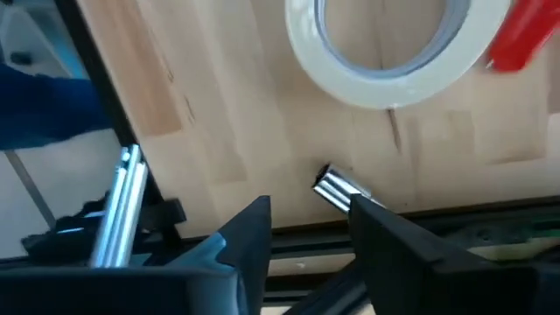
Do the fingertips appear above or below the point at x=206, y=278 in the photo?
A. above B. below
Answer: A.
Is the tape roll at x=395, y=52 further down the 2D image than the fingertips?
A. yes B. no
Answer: B.
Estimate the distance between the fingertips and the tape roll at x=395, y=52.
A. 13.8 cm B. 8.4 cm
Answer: A.
